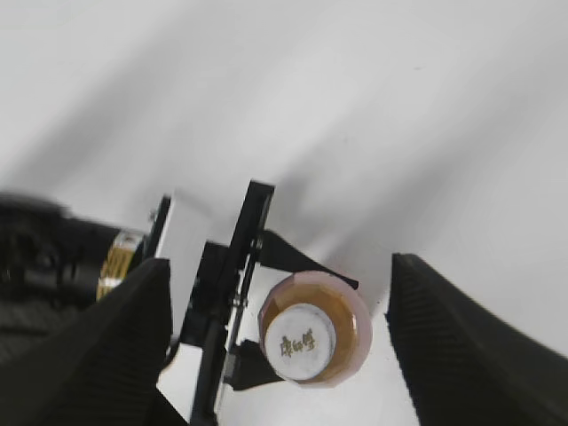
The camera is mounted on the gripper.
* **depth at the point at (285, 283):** 24.5 centimetres
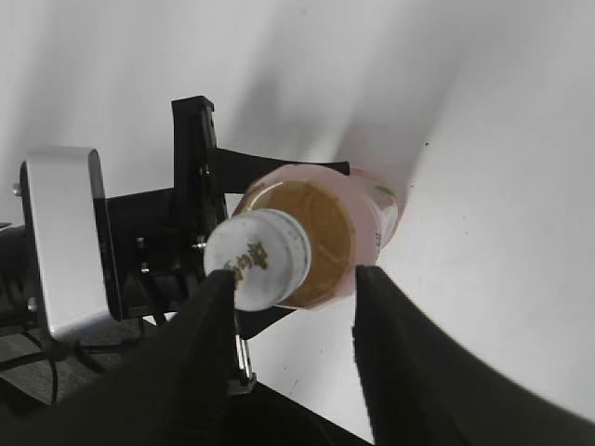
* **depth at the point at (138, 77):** 38.3 centimetres
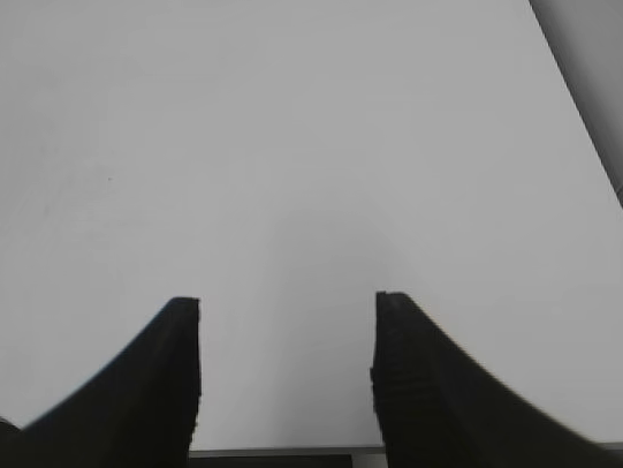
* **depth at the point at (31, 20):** 53.6 centimetres
